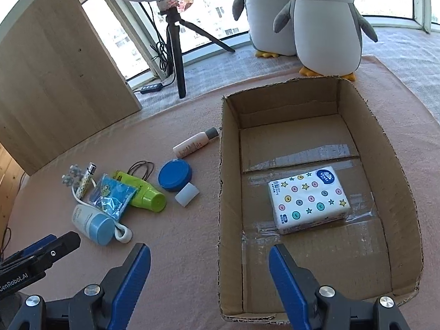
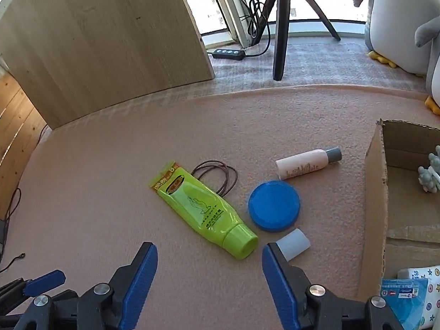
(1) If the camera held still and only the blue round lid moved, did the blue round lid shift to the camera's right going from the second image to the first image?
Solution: no
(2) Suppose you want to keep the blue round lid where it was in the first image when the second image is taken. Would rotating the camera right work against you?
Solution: no
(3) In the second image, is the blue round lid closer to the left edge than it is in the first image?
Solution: no
